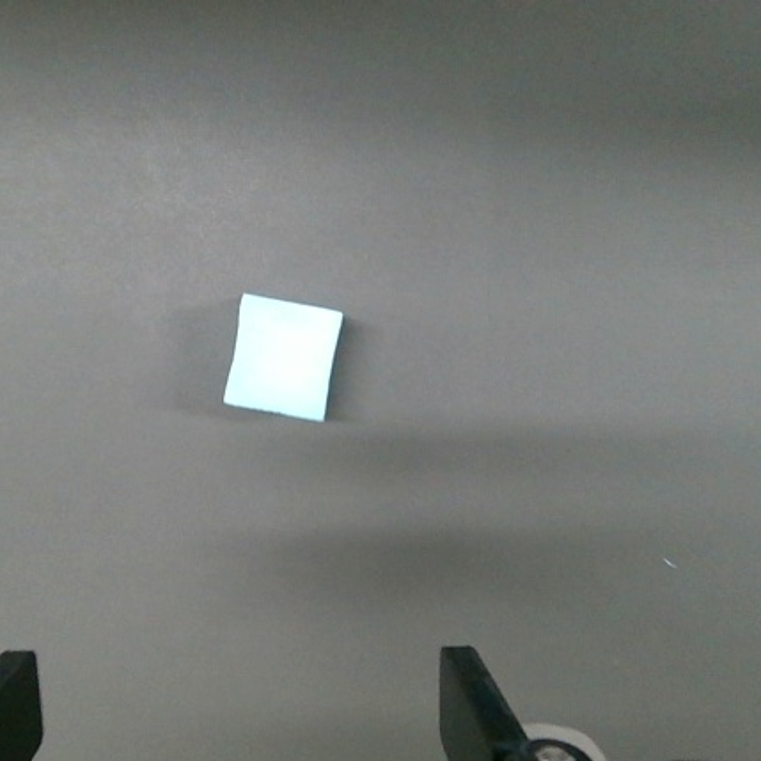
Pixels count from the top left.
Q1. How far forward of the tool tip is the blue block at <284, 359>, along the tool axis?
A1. 23.1 centimetres

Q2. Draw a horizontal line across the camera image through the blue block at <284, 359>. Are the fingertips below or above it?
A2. below

